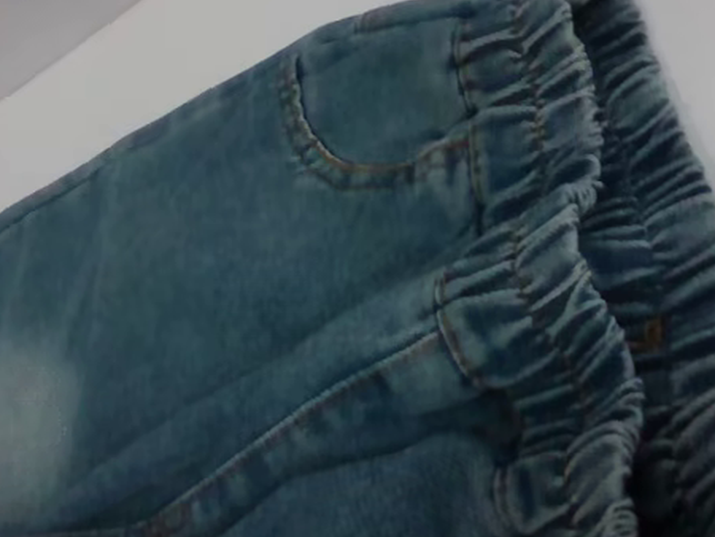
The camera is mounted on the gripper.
<question>From the camera's point of view, is the spot at (693, 21) or the spot at (282, 80) farther away?</question>
<answer>spot at (282, 80)</answer>
<question>The spot at (371, 275) to the point at (361, 129), how far in millimeters? No need to be exact. Number only.</question>
<answer>56</answer>
<question>What's the depth of the point at (361, 129) in this frame in millimeters? No need to be exact. Number only.</question>
<answer>333</answer>
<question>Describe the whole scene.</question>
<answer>A pair of blue denim pants with a gathered, elastic waistband lies on a pale surface. A curved pocket opening and lines of stitching are visible on the denim. The image is a little dim and soft.</answer>
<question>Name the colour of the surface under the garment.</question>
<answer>White or pale grey</answer>
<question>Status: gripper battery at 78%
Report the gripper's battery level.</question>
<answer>The gripper battery is at 78%.</answer>
<question>From this vantage point, how far off is the spot at (602, 172) in millimeters? No need to be exact. Number only.</question>
<answer>272</answer>
